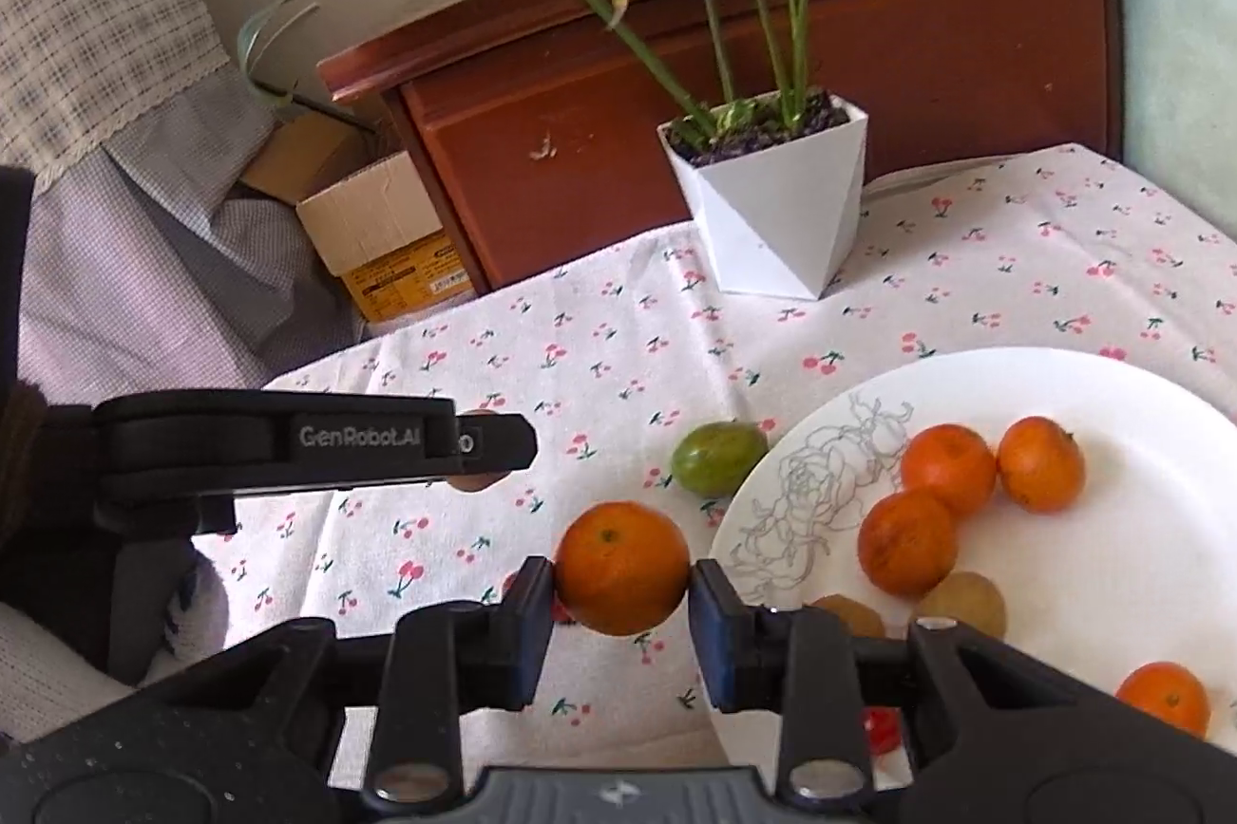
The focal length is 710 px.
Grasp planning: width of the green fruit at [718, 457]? ~27 millimetres
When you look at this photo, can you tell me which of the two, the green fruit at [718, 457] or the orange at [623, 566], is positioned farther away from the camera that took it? the green fruit
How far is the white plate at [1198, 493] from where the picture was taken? ~175 millimetres
